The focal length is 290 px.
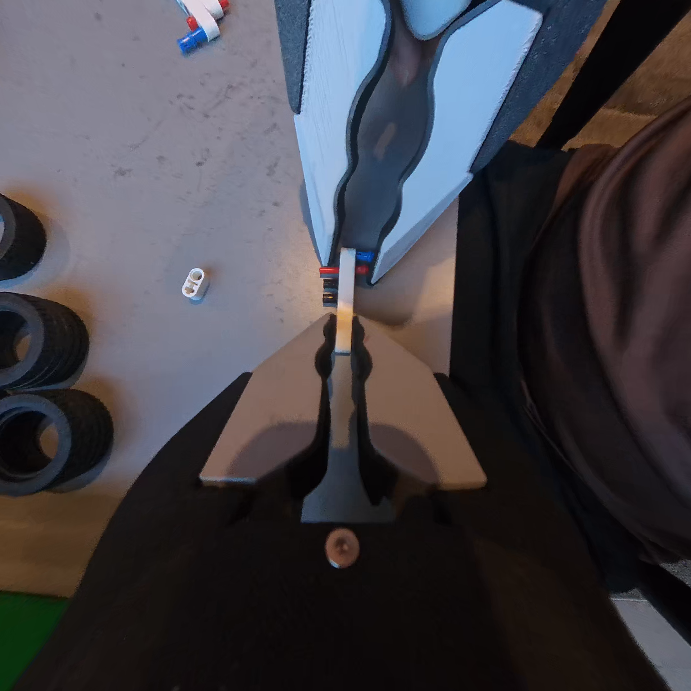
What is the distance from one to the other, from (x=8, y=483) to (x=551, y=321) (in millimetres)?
312

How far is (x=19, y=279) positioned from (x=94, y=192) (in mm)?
58

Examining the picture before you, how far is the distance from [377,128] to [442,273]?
91 mm

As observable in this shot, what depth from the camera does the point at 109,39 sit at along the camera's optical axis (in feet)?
0.531

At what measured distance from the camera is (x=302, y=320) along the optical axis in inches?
6.07

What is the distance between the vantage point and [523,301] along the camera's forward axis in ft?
0.788

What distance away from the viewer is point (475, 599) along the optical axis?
0.044 meters

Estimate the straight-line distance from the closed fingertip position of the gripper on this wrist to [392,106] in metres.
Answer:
0.126

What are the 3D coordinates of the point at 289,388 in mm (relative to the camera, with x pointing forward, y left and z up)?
(89, 17, -13)

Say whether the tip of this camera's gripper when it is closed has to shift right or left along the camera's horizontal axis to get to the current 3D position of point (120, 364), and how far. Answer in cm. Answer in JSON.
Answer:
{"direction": "left", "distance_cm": 11.4}

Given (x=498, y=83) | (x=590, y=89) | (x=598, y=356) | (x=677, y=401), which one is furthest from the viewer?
(x=590, y=89)

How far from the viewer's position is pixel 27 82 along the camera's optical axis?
0.157 m

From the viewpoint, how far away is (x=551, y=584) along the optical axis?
4.9cm

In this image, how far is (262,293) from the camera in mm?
154

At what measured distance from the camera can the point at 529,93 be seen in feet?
0.300

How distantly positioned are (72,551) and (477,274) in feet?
1.036

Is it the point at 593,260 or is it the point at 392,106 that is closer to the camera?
the point at 392,106

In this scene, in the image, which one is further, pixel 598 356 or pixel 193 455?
pixel 598 356

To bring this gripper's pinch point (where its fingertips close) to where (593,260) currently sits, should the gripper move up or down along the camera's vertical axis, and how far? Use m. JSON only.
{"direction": "up", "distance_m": 0.040}

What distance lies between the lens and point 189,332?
151 mm

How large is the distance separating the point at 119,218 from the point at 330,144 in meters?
0.122

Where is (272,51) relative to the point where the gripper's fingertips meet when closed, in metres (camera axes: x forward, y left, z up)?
(0.014, 0.041, 0.153)

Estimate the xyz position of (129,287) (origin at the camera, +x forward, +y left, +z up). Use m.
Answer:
(0.151, 0.113, 0.031)

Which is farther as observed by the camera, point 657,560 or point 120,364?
point 657,560

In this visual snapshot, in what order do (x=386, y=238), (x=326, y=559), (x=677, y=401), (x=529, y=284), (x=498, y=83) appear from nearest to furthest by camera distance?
(x=326, y=559) < (x=498, y=83) < (x=386, y=238) < (x=677, y=401) < (x=529, y=284)

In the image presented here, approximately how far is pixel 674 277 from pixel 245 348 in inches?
8.92

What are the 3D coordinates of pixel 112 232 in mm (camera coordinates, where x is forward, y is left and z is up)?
(153, 123, 60)
